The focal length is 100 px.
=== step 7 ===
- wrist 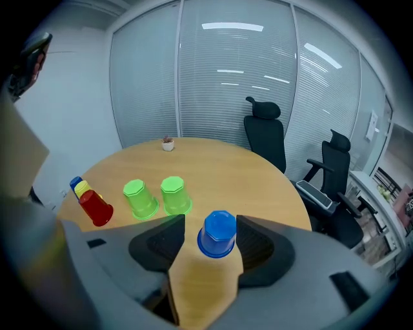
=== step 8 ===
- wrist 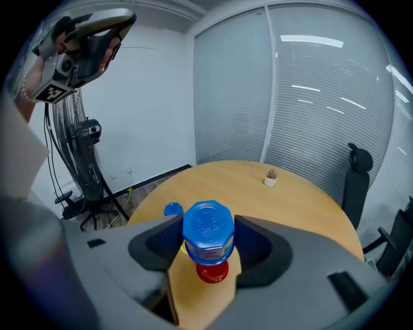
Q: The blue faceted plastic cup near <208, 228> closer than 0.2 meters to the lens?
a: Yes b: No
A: a: Yes
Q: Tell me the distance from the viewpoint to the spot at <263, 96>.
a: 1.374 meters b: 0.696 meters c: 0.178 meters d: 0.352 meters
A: b: 0.696 meters
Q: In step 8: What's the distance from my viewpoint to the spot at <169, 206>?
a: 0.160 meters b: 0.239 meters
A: b: 0.239 meters
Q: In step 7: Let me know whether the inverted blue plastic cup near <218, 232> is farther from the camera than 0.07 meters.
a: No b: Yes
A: b: Yes
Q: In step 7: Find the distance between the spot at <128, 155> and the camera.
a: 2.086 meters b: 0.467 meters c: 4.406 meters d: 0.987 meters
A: b: 0.467 meters
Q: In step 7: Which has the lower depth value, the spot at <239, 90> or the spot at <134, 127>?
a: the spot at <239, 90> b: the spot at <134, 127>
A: a: the spot at <239, 90>
